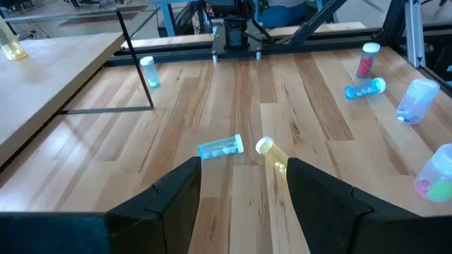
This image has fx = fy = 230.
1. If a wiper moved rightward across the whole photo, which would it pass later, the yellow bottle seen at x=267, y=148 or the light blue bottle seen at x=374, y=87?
The light blue bottle
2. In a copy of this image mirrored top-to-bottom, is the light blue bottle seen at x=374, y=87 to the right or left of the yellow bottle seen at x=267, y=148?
Right
